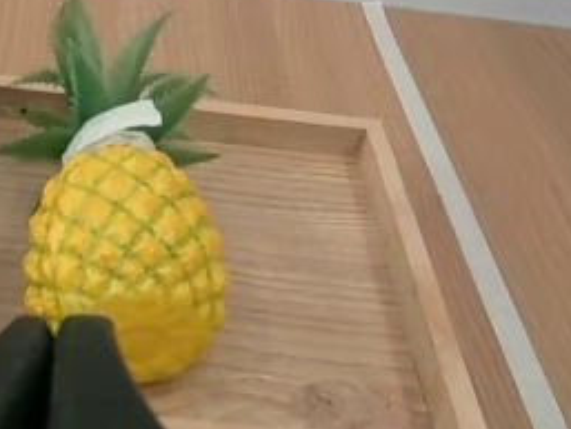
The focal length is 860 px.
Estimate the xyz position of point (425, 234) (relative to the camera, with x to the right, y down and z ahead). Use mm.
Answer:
(54, 7, 353)

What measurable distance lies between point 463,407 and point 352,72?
219mm

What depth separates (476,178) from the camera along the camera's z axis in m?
0.392

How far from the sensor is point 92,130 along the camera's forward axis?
0.862 ft

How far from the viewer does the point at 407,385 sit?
0.928ft

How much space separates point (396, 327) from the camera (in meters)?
0.300

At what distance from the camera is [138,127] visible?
261 mm

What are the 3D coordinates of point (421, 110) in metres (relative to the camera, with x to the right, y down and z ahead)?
(0.064, -0.051, 0.424)

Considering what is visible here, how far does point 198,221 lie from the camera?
0.787 ft

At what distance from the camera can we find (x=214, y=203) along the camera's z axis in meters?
0.326

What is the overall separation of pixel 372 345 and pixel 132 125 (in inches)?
4.18

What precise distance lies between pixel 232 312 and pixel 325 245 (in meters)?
0.052

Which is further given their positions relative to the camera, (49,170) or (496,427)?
(49,170)

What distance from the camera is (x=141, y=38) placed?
30.3 centimetres

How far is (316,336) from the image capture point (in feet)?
0.950

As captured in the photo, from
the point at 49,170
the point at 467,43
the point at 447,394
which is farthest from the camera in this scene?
the point at 467,43

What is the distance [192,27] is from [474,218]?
17.2 cm

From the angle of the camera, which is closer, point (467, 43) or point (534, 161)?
point (534, 161)

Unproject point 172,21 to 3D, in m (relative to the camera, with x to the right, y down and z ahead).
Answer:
(-0.059, -0.101, 0.441)

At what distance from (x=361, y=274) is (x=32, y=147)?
0.406ft

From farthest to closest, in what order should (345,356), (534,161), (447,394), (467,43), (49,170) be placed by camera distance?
(467,43)
(534,161)
(49,170)
(345,356)
(447,394)

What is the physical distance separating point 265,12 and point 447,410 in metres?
0.269

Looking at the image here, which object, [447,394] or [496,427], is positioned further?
[496,427]
